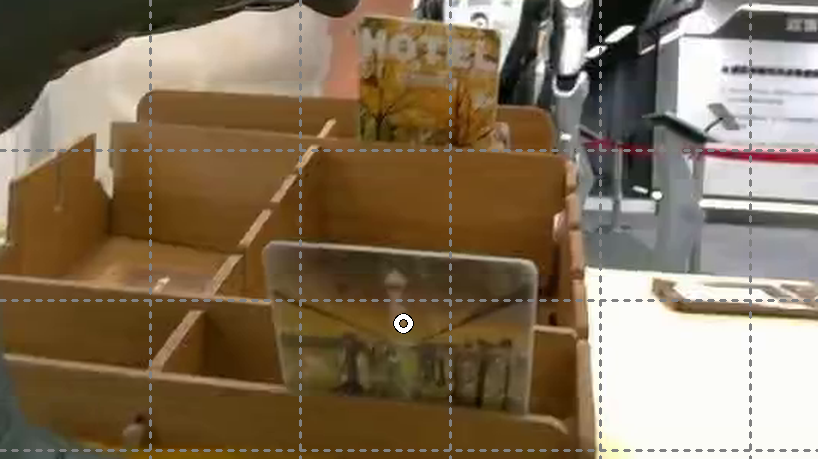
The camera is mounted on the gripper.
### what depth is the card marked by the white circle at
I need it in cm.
13.3

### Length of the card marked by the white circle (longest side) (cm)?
5.4

